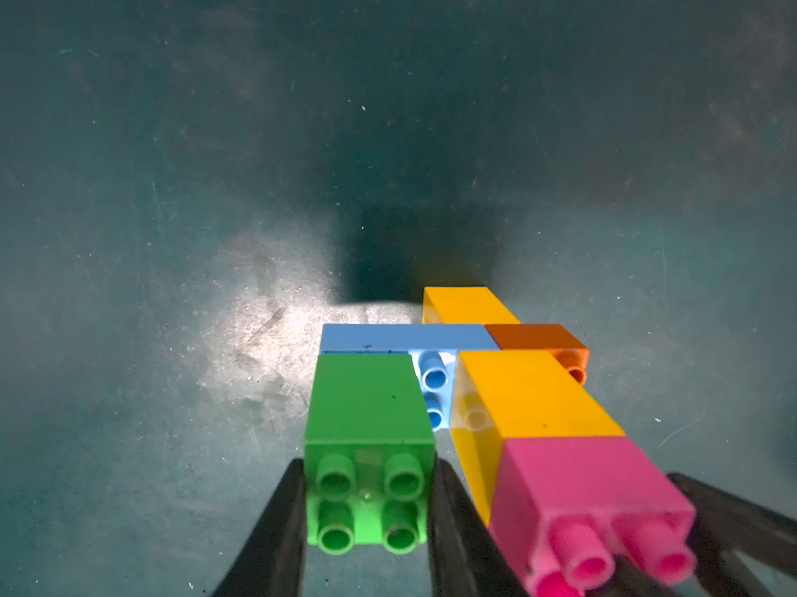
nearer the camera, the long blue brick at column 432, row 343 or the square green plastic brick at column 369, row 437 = the square green plastic brick
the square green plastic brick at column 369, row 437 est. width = 3cm
